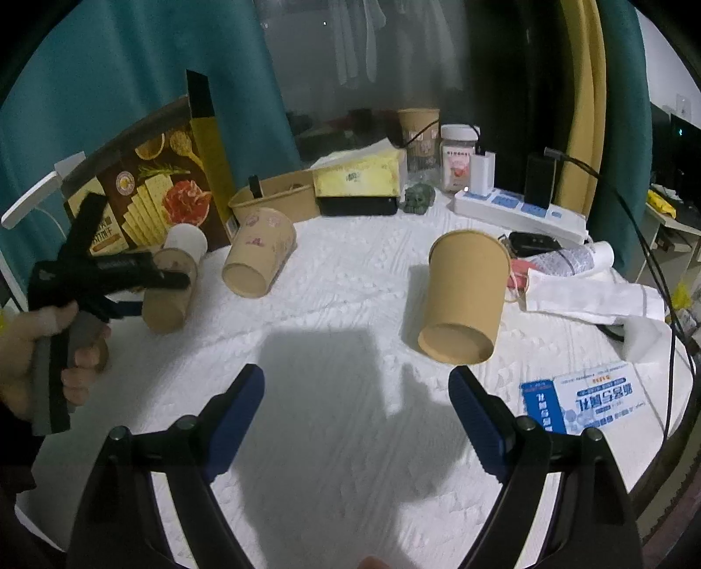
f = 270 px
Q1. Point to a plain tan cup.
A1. (464, 302)

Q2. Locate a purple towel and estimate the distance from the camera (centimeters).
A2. I don't see the purple towel anywhere in the frame.

